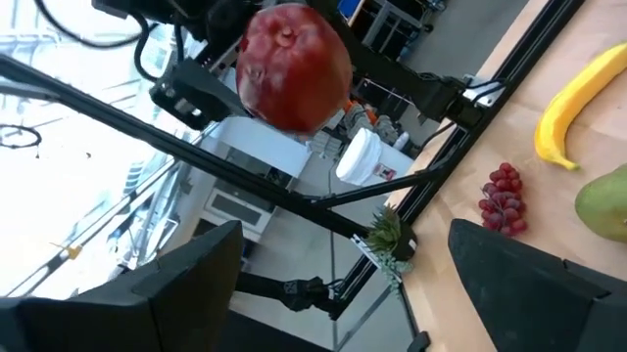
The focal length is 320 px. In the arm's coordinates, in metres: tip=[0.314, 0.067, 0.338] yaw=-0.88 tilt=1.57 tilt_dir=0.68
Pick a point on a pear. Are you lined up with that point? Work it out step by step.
Pear: pixel (602, 196)
Spot straight below the gripper: right of the picture
Error right in the picture ≈ 0.061 m, after correcting for the viewing angle (in raw pixels, the point is left of the landing spot)
Error up in the picture ≈ 0.193 m
Picture right, in the arm's axes = (cos(yaw), sin(yaw)) = (cos(-0.88), sin(-0.88)) = (0.637, -0.771)
Picture up, in the arm's axes = (-sin(yaw), cos(yaw)) = (0.771, 0.637)
Move = error right · picture right + error up · picture up = 0.061 · (0.637, -0.771) + 0.193 · (0.771, 0.637) = (0.188, 0.076) m
Target = tip + move = (0.314, 0.067) + (0.188, 0.076) = (0.502, 0.143) m
Length of the move = √(0.188² + 0.076²) = 0.203 m
Lined up (within 0.02 m)? 0.203 ≥ 0.02, so no
